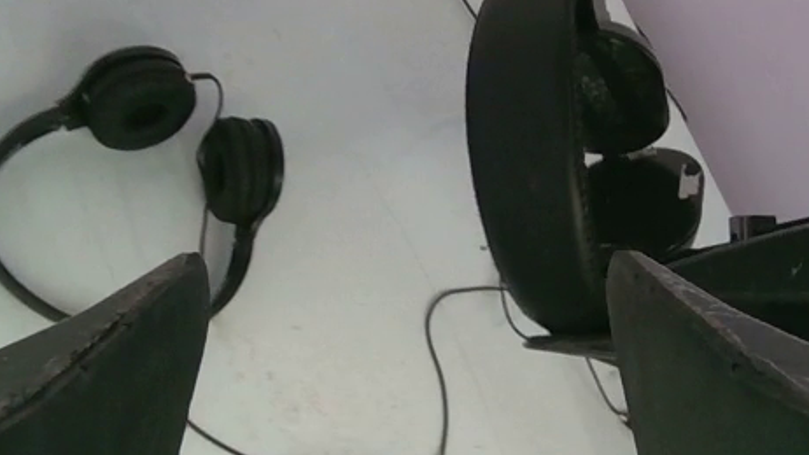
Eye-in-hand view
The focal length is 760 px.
> fingertips to the padded headset @ (133, 97), forward component along the tool axis only, in mm? Roughly is fine. Answer in JSON.
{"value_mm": 241}
> Measured only along the gripper's pointing direction, how far away from the fingertips is the ear cup @ (619, 70), in mm? Roughly is fine. Answer in JSON.
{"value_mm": 182}
> Does the ear cup @ (619, 70) lie left or right of the jaws? Answer in JSON.
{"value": "right"}
> Does the end effector need a leftward or rightward shift to align with the padded headset @ (133, 97)? Answer in JSON.
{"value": "left"}
